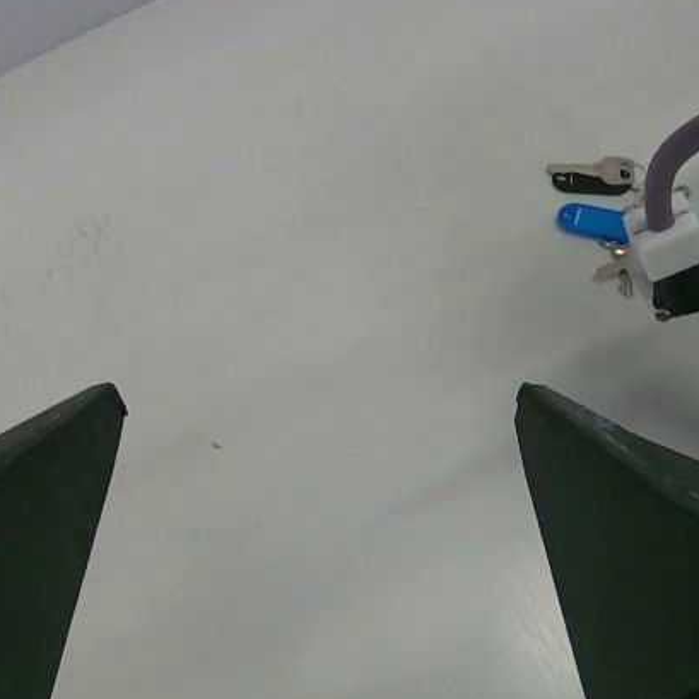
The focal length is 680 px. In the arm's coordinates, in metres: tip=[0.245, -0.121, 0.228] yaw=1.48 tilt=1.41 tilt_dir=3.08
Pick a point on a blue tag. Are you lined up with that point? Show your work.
Blue tag: at (583, 219)
Going straight down, the gripper lands at: (395, 578)
Offset right in the image ≈ 0.129 m
Offset up in the image ≈ 0.197 m
Image right, in the arm's axes = (cos(yaw), sin(yaw)) = (cos(1.48), sin(1.48)) = (0.091, 0.996)
Image up, in the arm's axes = (-sin(yaw), cos(yaw)) = (-0.996, 0.091)
Move = offset right × image right + offset up × image up = 0.129 × (0.091, 0.996) + 0.197 × (-0.996, 0.091) = (-0.184, 0.146) m
New position = tip + move = (0.245, -0.121) + (-0.184, 0.146) = (0.061, 0.025) m
Length of the move = √((-0.184)² + 0.146²) = 0.235 m
Lined up (within 0.02 m)? 0.235 ≥ 0.02, so no
